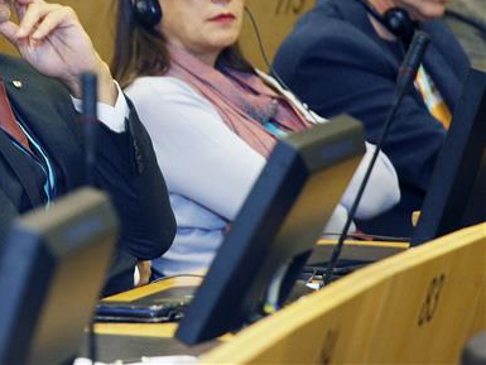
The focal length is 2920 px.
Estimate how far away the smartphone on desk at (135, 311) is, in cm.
440.2
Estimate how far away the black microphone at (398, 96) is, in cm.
444.5
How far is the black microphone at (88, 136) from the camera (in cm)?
337.1
